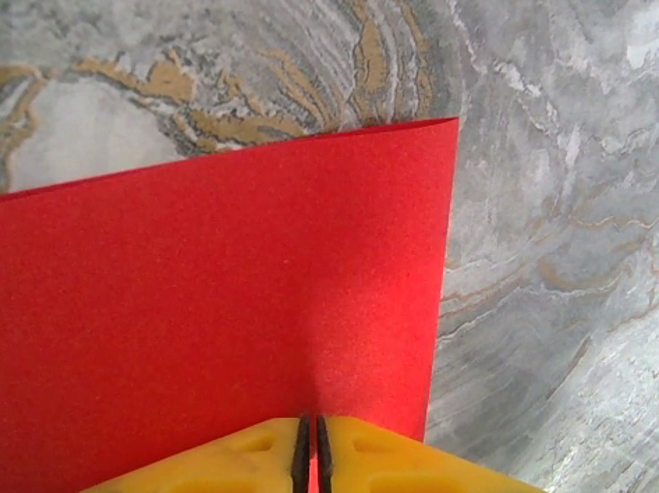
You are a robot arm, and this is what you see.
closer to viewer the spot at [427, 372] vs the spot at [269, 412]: The spot at [269, 412]
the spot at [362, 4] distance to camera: 8 cm
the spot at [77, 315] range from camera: 6 cm
